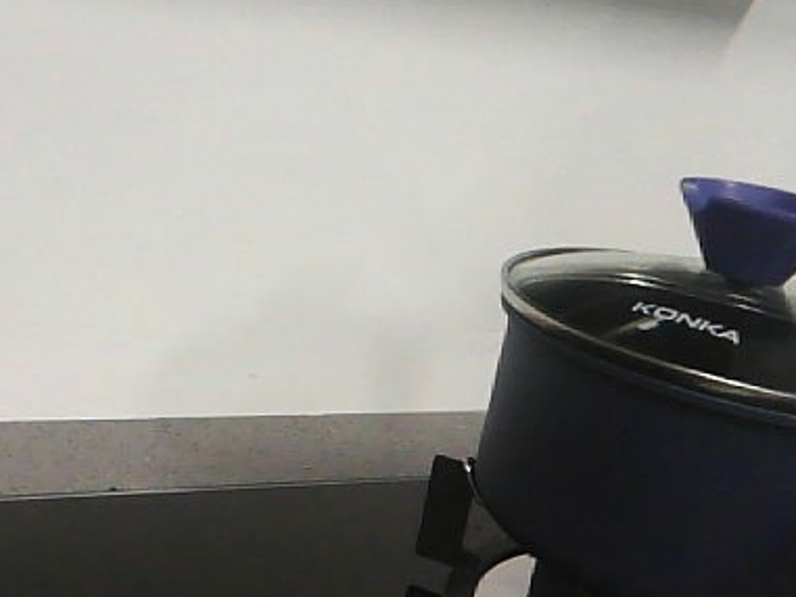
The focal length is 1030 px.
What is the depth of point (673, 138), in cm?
64.3
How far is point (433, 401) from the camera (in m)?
0.663
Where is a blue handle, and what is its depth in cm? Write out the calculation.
Location: (761, 232)
Edge pixels: (755, 287), (772, 188)
Size in pixels = sqrt((772 - 755)**2 + (287 - 188)**2) = 100 px
Real size ~ 3.6 cm
Depth = focal length * real size / size in pixels = 1030 * 3.6 / 100 = 37.1 cm
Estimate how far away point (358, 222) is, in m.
0.593
